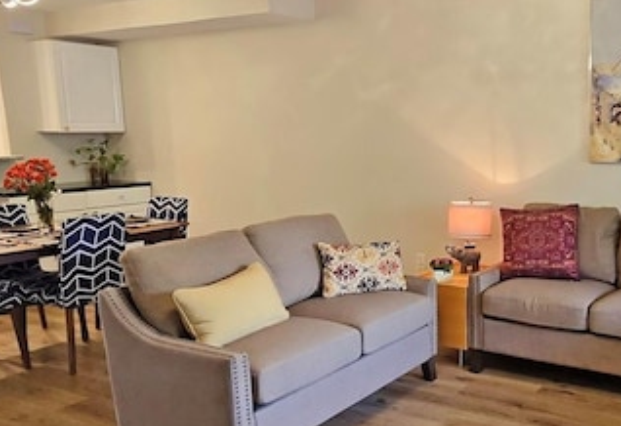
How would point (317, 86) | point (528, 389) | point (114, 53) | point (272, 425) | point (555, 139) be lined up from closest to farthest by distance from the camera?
1. point (272, 425)
2. point (528, 389)
3. point (555, 139)
4. point (317, 86)
5. point (114, 53)

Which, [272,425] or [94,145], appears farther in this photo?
[94,145]

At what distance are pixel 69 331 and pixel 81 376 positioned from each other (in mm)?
274

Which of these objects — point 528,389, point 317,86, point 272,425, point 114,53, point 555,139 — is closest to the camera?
point 272,425

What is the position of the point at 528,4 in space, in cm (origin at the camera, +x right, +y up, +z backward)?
(139, 132, -422)

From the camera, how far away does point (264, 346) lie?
2.80 m

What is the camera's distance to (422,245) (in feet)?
16.1

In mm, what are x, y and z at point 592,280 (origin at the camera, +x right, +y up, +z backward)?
(1628, -387, -3733)

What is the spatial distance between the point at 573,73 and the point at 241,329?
103 inches

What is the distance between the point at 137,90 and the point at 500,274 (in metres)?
4.06

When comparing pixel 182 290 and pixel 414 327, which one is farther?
pixel 414 327

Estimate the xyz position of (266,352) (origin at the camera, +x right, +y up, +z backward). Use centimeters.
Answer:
(-17, -56, -274)

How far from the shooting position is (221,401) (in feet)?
8.39

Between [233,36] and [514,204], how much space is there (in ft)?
9.08

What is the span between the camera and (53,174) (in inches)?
180

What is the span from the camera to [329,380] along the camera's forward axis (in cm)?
296

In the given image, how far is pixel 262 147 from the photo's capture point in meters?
5.75

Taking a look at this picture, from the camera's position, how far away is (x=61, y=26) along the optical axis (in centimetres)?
616

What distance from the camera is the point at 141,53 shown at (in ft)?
21.2

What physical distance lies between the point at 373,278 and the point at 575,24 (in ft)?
6.61

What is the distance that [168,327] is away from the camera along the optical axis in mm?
2931

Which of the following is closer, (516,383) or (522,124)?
(516,383)

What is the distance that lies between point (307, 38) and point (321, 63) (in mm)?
231
